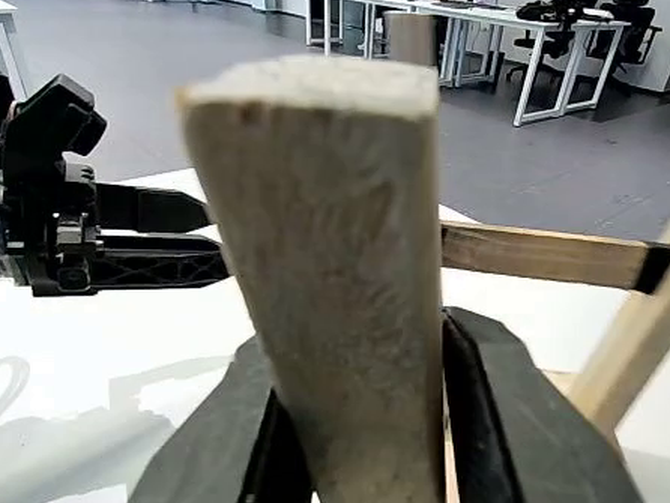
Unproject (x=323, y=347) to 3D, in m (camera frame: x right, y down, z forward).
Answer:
(-0.002, 0.013, 0.062)

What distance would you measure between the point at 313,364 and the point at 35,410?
33.7 cm

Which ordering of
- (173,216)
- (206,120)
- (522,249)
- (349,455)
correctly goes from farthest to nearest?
1. (173,216)
2. (522,249)
3. (349,455)
4. (206,120)

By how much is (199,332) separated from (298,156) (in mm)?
360

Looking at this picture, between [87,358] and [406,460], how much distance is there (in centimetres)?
35.7

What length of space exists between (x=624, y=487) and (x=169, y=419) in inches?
12.19

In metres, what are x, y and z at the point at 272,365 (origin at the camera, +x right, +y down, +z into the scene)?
(-0.009, 0.016, 0.064)

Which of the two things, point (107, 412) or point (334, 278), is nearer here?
point (334, 278)

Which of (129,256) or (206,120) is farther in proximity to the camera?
(129,256)

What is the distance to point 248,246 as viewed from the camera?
0.057 meters

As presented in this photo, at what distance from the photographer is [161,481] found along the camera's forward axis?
59 mm

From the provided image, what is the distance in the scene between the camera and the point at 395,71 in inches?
2.31

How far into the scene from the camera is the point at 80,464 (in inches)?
11.17

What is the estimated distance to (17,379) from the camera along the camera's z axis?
346 mm

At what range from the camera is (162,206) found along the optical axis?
29.8cm

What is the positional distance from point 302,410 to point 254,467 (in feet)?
0.036

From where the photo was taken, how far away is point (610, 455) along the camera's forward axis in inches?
2.13

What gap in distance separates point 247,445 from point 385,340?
0.023m

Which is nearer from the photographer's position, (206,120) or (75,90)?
(206,120)

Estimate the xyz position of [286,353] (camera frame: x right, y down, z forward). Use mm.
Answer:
(-7, 14, 63)

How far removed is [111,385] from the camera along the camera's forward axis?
340mm

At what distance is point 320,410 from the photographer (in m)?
0.067

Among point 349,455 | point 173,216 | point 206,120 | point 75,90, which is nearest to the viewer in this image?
point 206,120
